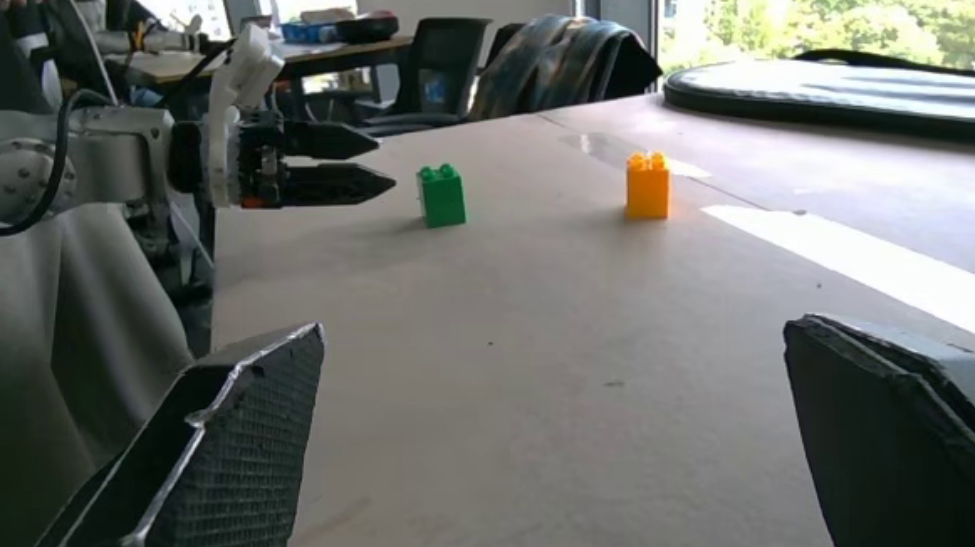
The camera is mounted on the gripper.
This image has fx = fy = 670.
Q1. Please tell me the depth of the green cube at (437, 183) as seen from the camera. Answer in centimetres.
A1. about 49.0 cm

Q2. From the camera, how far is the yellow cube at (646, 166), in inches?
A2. about 18.9 in

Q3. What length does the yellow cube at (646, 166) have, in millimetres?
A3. about 47 mm

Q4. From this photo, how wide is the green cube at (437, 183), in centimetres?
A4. about 3.3 cm

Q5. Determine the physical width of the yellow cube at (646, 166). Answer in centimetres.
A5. about 3.0 cm

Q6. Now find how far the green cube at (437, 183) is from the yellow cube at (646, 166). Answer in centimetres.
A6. about 15.3 cm

